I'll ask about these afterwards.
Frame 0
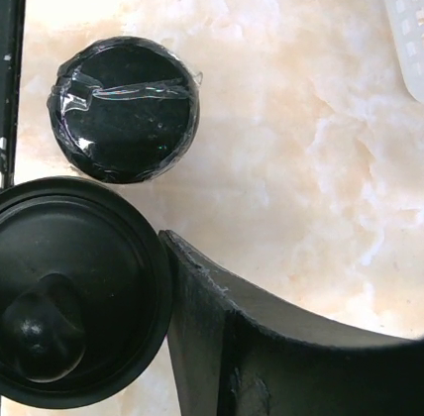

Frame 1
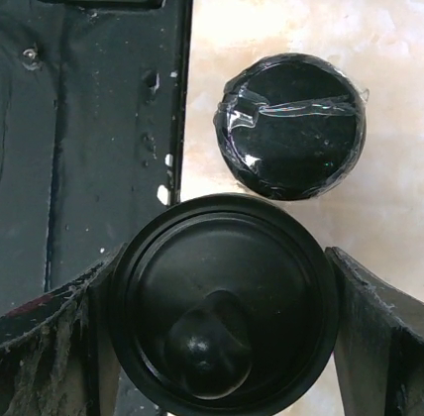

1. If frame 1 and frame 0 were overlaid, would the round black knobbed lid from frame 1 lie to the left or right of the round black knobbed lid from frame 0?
right
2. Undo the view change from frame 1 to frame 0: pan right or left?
left
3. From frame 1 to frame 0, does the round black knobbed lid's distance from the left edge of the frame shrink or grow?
shrink
